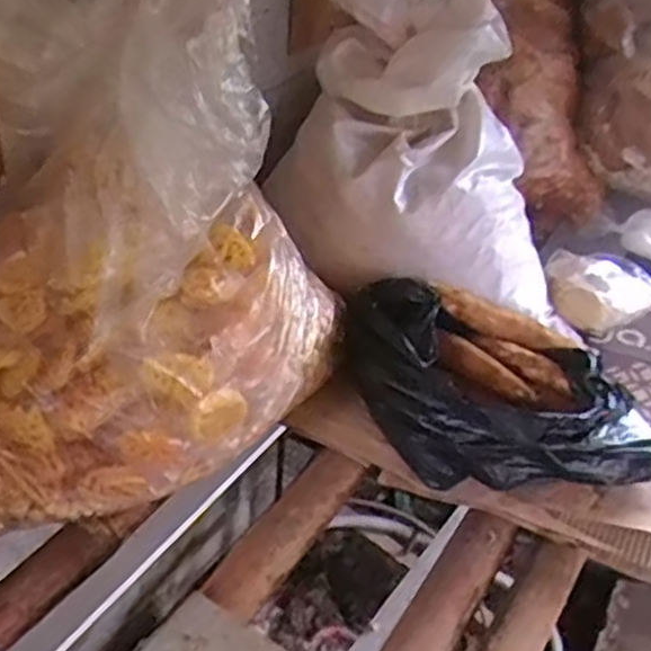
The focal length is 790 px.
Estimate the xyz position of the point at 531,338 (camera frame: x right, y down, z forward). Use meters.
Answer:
(0.249, 0.015, 0.969)

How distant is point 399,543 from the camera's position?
1.49 metres

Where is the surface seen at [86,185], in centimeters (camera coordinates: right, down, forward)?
(-21.0, -12.3, 68.3)

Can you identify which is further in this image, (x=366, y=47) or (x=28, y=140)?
(x=366, y=47)

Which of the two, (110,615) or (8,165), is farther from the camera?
(110,615)

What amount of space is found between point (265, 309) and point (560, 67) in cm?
82.1

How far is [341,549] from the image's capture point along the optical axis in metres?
1.89

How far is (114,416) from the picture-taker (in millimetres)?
674

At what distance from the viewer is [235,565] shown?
0.75 meters

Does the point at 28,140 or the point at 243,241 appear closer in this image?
the point at 243,241

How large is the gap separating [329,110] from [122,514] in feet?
1.79

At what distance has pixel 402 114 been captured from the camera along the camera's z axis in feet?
3.24

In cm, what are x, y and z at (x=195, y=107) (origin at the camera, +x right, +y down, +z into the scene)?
(-9.9, -16.6, 59.0)

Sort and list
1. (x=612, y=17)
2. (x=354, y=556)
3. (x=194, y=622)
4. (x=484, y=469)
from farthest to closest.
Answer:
(x=354, y=556) > (x=612, y=17) > (x=484, y=469) > (x=194, y=622)

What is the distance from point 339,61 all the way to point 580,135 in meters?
0.53

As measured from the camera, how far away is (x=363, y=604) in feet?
6.16

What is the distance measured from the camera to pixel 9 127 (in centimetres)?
82.0

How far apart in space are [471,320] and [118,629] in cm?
102.9

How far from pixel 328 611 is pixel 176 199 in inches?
52.31

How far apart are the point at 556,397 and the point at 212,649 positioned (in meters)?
0.45

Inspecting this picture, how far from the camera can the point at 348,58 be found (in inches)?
39.14

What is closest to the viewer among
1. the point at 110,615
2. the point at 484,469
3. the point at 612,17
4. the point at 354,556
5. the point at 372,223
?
the point at 484,469

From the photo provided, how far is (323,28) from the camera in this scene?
3.961 ft
